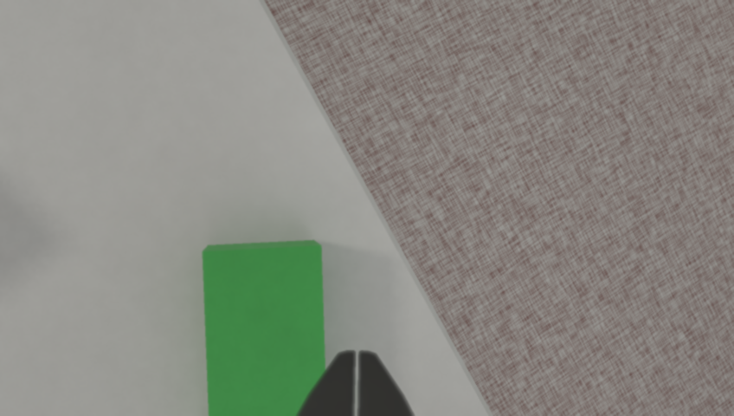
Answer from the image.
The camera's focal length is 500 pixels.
Distance of point (296, 128) from the lens? Answer: About 16.7 cm.
Distance of point (630, 176) from the lens? Answer: About 103.7 cm.
Distance of the block located at (262, 326) from the lens? Answer: About 14.7 cm.
